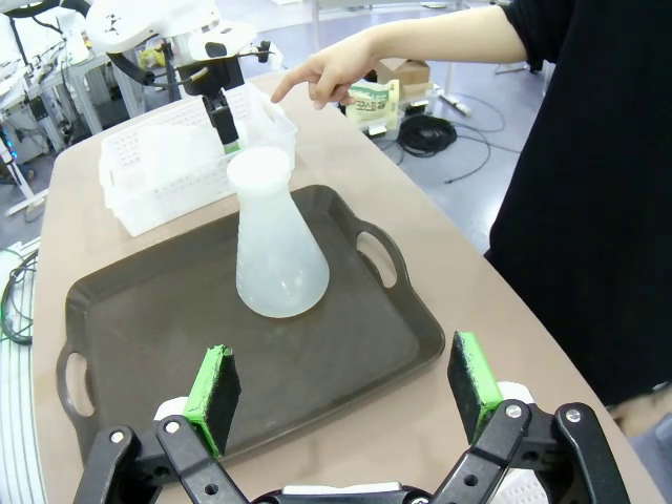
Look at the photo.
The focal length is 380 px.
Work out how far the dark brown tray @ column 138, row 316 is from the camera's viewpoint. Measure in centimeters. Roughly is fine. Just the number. 41
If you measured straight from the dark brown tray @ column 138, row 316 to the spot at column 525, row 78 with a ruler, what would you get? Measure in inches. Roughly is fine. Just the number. 130
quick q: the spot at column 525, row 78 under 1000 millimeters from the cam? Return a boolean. False
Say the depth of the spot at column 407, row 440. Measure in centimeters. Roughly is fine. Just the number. 32
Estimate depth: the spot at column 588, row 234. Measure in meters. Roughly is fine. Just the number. 0.34
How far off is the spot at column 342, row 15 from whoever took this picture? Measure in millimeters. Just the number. 3903
